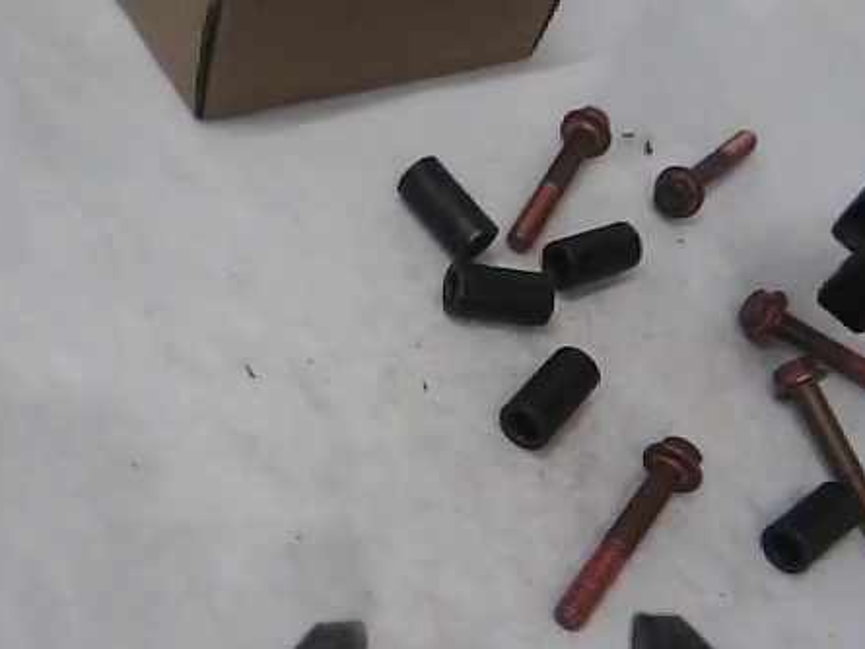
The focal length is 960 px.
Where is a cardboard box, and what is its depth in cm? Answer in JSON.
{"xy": [238, 57], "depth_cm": 30.7}
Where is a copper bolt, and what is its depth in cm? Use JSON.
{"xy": [764, 311], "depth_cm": 35.8}
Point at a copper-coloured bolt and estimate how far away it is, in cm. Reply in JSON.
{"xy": [673, 461], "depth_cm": 30.9}
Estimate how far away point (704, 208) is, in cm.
41.0
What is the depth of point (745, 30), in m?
0.499
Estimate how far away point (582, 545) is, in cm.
29.9
